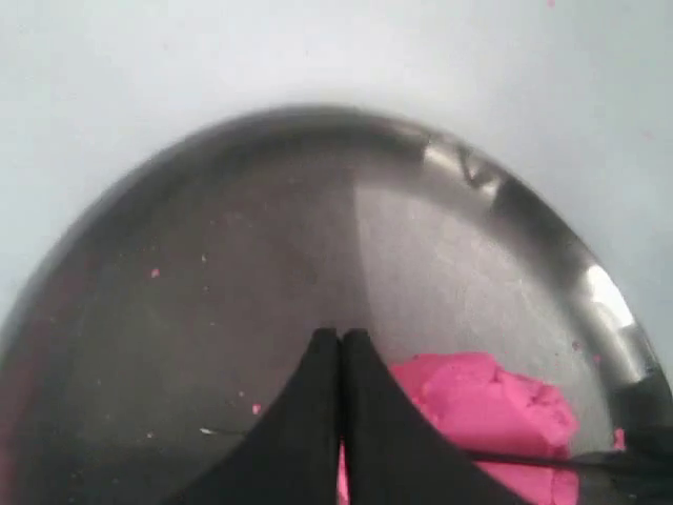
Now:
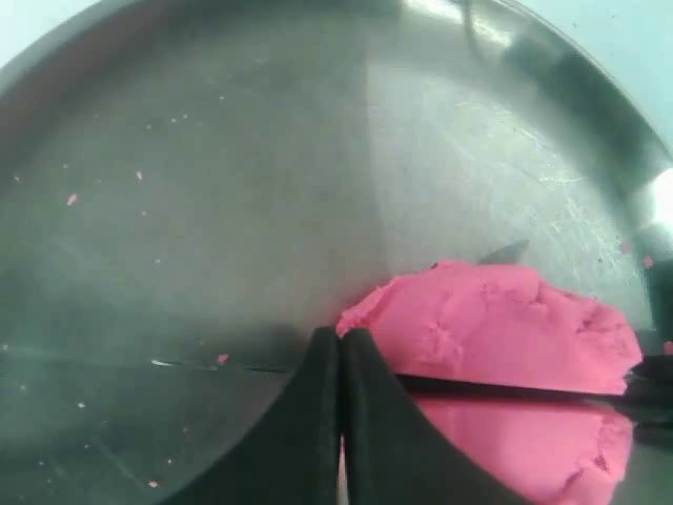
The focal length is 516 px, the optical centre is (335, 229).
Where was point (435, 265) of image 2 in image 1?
[416, 356]
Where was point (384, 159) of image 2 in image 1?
[375, 265]
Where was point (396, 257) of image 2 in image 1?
[387, 347]
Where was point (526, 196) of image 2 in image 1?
[493, 300]
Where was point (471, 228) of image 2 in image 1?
[449, 325]
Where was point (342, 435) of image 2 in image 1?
on the gripper
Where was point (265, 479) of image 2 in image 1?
on the gripper
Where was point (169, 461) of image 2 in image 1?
hidden
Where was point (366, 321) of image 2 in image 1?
hidden
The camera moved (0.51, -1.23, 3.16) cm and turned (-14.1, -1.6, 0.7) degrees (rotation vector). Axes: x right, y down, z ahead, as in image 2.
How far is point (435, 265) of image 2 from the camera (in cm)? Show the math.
Match in image 1: (416, 356)
Lens distortion: small
With the camera's turn undone = (416, 356) rotated by (14.1, 1.6, -0.7) degrees = (429, 226)
Disparity in y = 226 - 265 = -39 px
Pixels from centre = 226 - 229 = -3 px
Depth = (focal length · move down - pixels from centre · move ahead) / disparity = (516 · (-1.23) - (-3) · 3.16) / (-39) = (-634.68 - (-9.48)) / (-39) = -625.2 / (-39) = 16.0 cm
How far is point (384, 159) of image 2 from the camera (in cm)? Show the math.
Match in image 1: (375, 265)
Lens distortion: small
With the camera's turn undone = (375, 265) rotated by (14.1, 1.6, -0.7) degrees = (390, 136)
Disparity in y = 136 - 159 = -23 px
Pixels from centre = 136 - 229 = -93 px
Depth = (focal length · move down - pixels from centre · move ahead) / disparity = (516 · (-1.23) - (-93) · 3.16) / (-23) = (-634.68 - (-293.88)) / (-23) = -340.8 / (-23) = 14.8 cm
